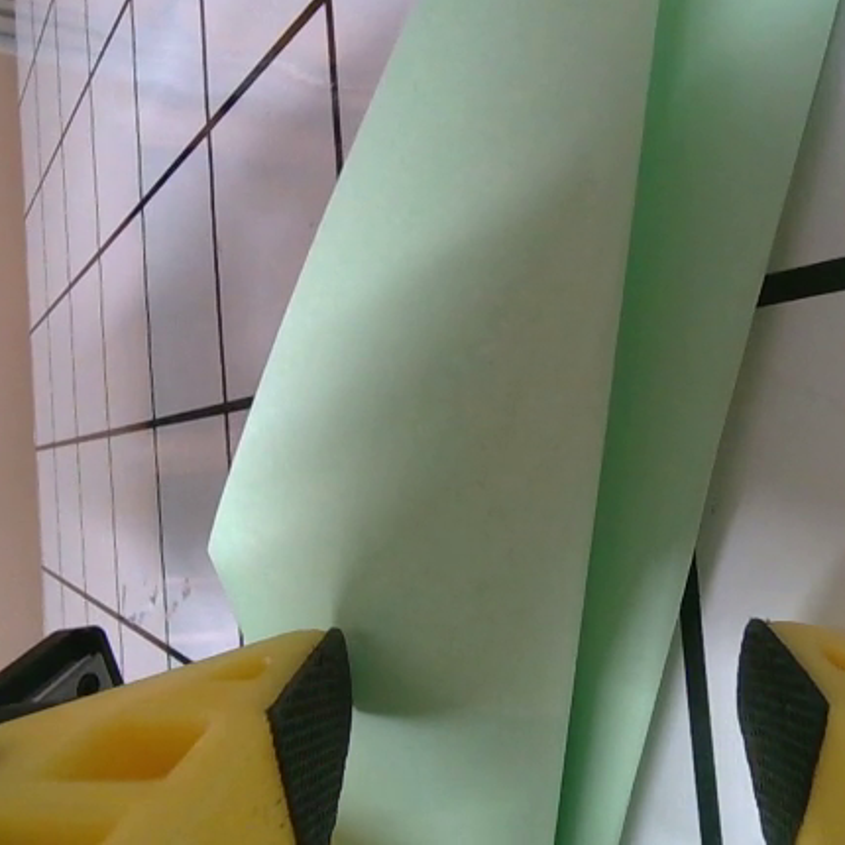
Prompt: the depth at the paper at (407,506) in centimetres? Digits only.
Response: 10.4

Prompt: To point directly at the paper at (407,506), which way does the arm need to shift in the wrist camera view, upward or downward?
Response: up

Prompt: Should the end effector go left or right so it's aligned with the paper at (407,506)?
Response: left

